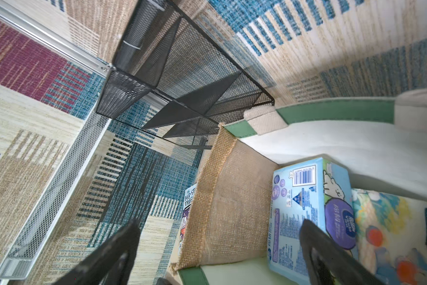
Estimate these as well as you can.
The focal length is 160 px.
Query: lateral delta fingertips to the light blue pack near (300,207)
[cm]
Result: Right 10.7 centimetres.
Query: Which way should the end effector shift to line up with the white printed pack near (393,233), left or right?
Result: Right.
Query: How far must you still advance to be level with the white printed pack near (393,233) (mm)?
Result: 54 millimetres.
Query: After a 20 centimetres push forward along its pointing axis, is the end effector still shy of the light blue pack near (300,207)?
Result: No.
